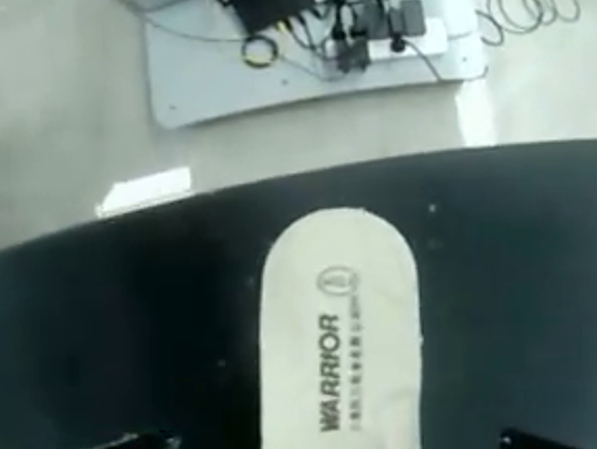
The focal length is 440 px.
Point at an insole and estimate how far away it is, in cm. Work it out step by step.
Location: (339, 320)
Edge pixels: (261, 435), (419, 425)
Size in the image = √((419 - 261)² + (435 - 425)²) = 158 px
Actual size ≈ 6.8 cm
Depth = focal length × actual size / size in the image = 440 × 6.8 / 158 = 18.9 cm
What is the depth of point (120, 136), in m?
1.02
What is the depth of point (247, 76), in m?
0.92
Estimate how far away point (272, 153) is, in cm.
102.2
